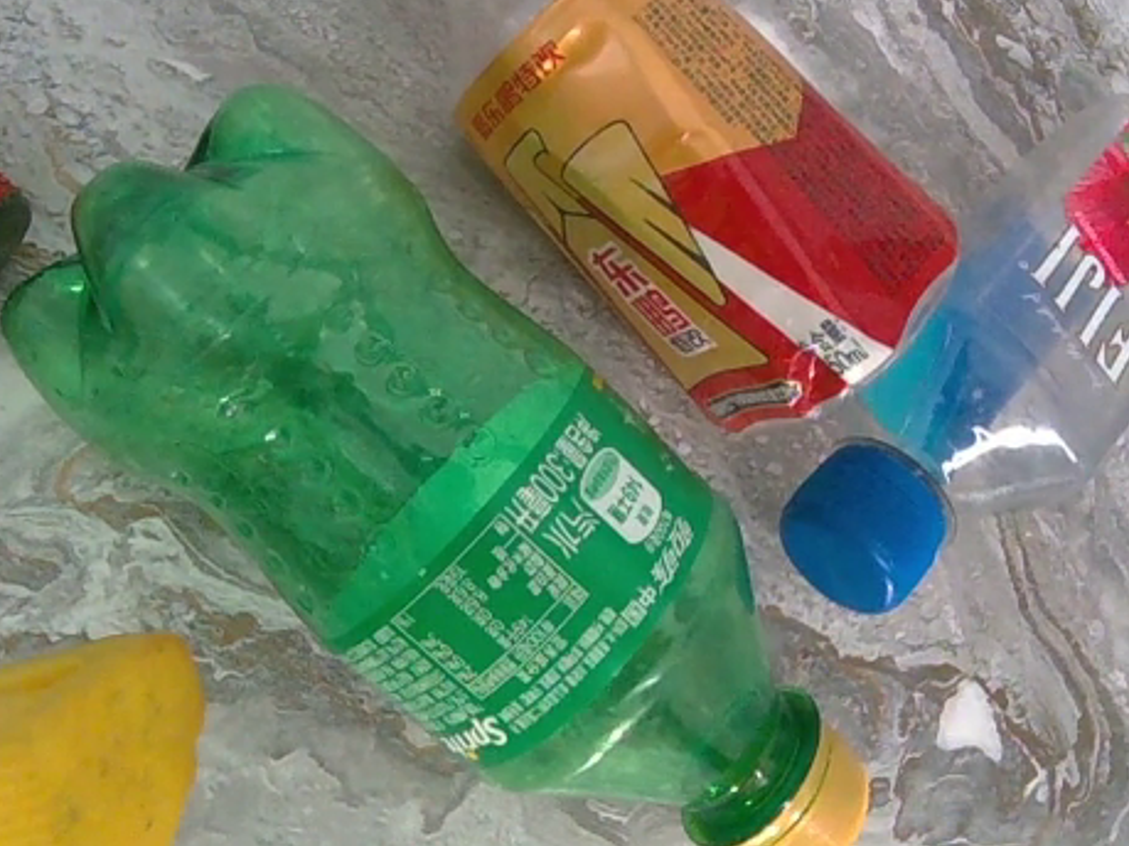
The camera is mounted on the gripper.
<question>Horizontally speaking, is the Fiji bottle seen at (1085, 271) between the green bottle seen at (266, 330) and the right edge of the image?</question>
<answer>yes</answer>
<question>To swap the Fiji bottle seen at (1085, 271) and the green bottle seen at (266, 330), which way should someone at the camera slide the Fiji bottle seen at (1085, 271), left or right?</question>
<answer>left</answer>
